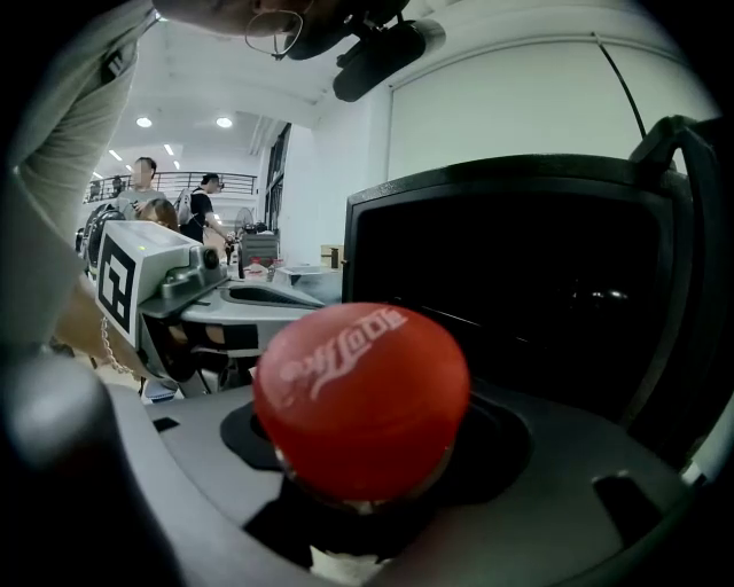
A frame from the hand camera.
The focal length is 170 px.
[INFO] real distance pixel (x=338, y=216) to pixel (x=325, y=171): 0.6 m
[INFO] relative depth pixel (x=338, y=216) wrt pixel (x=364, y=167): 0.3 m
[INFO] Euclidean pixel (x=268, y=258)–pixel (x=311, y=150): 1.5 m
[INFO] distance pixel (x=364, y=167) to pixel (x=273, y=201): 4.5 m
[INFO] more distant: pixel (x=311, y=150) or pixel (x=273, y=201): Pixel (x=273, y=201)
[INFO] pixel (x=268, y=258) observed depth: 2.1 m
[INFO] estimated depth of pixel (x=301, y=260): 2.3 m
